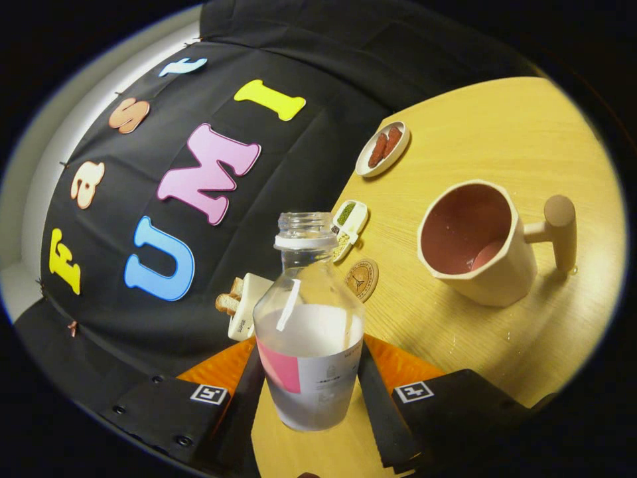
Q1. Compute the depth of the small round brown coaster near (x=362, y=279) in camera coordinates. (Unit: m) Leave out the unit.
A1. 0.411

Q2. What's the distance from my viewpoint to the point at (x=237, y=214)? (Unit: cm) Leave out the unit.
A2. 69.0

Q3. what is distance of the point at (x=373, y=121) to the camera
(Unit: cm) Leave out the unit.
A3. 84.1

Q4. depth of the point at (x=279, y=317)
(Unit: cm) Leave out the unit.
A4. 9.7

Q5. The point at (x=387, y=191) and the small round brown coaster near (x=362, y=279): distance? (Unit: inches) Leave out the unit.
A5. 10.3

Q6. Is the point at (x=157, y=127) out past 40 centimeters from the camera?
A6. Yes

